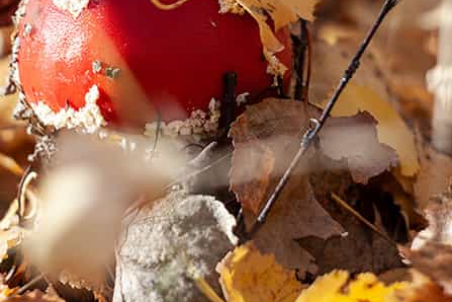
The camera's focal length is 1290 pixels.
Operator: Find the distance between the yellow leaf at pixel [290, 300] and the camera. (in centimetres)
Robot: Looks like 32.0 centimetres.
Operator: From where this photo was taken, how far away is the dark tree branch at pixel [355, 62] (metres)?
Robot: Estimated at 0.329 metres.
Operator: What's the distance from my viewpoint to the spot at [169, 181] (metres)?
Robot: Roughly 0.343 metres.
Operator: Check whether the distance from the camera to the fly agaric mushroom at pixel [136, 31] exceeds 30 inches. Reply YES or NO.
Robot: NO
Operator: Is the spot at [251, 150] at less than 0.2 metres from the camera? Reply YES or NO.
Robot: NO
